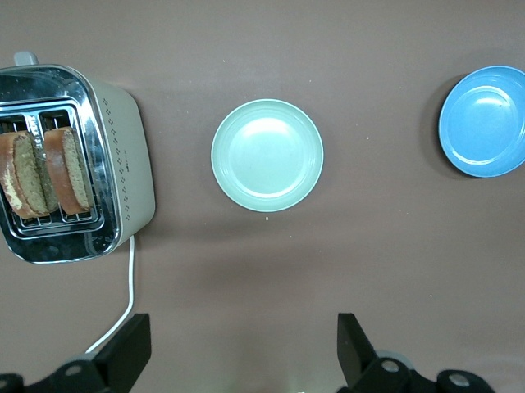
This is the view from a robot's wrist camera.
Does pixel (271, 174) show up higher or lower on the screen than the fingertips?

Higher.

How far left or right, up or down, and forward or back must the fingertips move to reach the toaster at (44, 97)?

Left 10.0 in, up 6.5 in and forward 9.0 in.

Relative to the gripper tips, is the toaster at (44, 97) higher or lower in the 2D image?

Higher.

